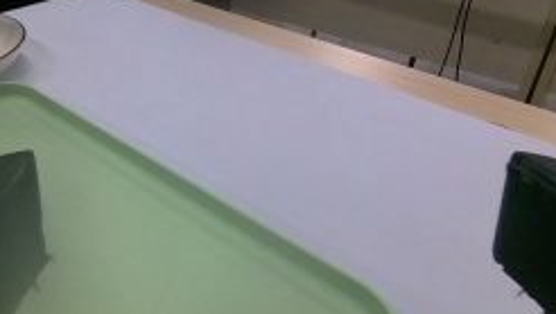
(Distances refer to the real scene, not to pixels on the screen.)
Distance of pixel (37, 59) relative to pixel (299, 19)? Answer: It's about 4.4 ft.
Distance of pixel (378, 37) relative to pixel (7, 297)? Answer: It's about 5.2 ft.
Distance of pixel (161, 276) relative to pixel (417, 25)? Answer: It's about 4.5 ft.
